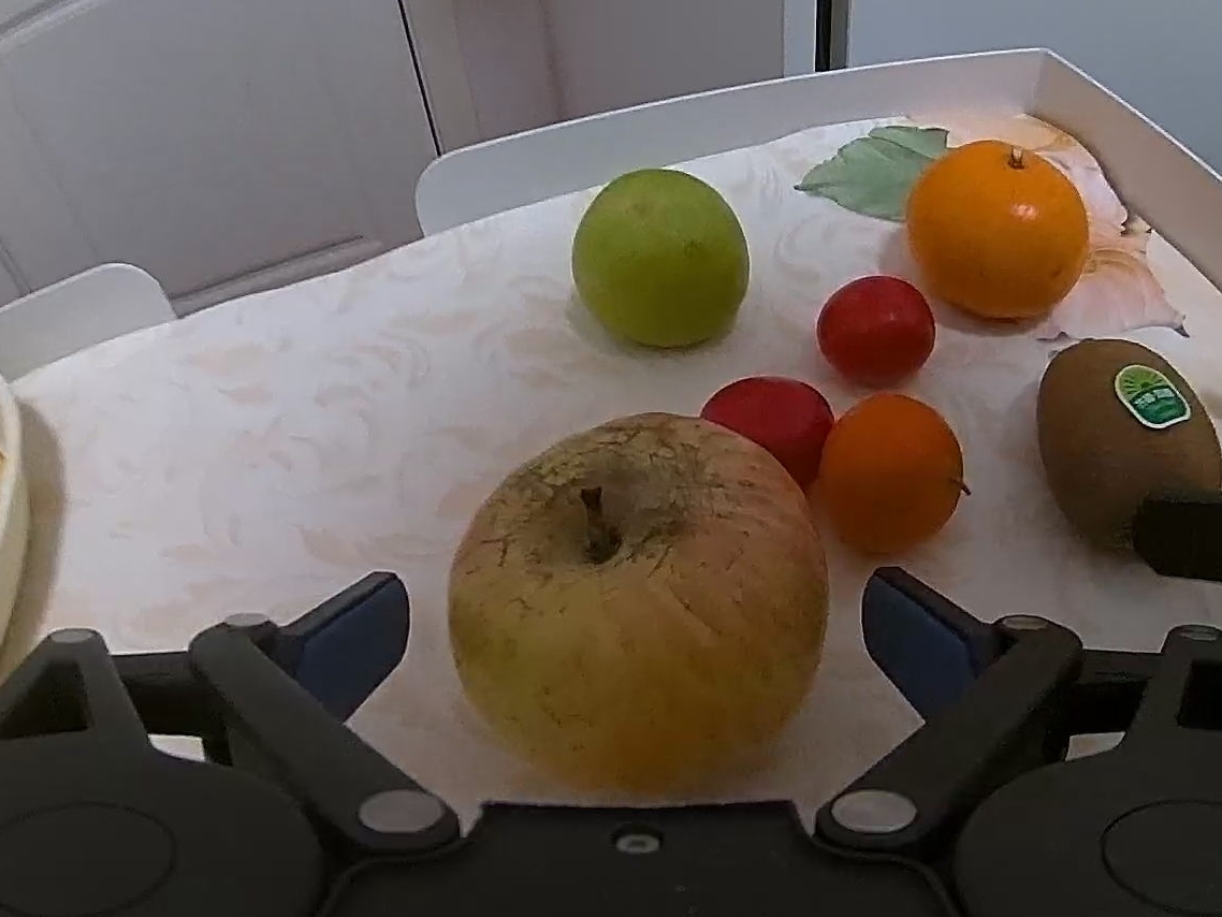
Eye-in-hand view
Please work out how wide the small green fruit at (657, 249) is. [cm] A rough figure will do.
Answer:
About 5 cm.
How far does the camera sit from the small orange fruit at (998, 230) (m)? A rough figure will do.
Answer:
Somewhere near 0.21 m.
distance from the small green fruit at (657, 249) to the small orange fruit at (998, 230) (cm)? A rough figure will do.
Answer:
~10 cm
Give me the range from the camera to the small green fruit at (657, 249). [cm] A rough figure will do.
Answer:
22 cm or so.
